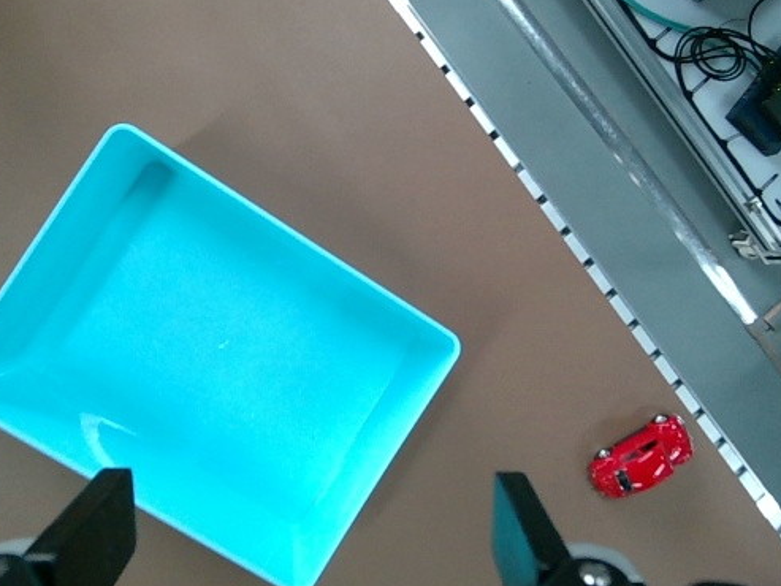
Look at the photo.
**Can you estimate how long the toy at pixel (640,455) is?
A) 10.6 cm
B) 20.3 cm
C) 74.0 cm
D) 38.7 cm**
A

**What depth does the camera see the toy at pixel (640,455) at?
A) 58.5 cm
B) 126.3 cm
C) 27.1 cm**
A

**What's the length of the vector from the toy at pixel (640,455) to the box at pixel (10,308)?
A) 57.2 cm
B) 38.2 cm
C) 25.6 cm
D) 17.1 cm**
A

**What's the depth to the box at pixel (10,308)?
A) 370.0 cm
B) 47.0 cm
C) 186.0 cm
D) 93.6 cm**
B

